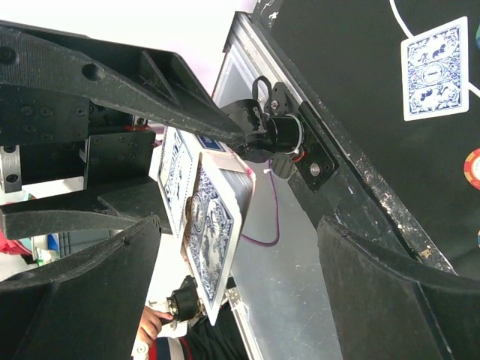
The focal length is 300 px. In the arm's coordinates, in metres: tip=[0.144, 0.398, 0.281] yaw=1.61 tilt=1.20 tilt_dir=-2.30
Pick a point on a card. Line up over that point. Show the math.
Card: pixel (436, 54)
Spot straight below the gripper: (237, 222)
Error right in the picture ≈ -0.053 m (as if seen from straight overhead; perspective puts the point's pixel right of the landing spot)
Error up in the picture ≈ 0.126 m
Picture right, in the arm's axes = (cos(yaw), sin(yaw)) = (cos(1.61), sin(1.61)) = (-0.039, 0.999)
Picture up, in the arm's axes = (-sin(yaw), cos(yaw)) = (-0.999, -0.039)
Move = error right · picture right + error up · picture up = -0.053 · (-0.039, 0.999) + 0.126 · (-0.999, -0.039) = (-0.124, -0.058) m
Target = tip + move = (0.144, 0.398) + (-0.124, -0.058) = (0.020, 0.340) m
Length of the move = √((-0.124)² + (-0.058)²) = 0.137 m
Lined up before the move (within 0.02 m)? 0.137 ≥ 0.02, so no
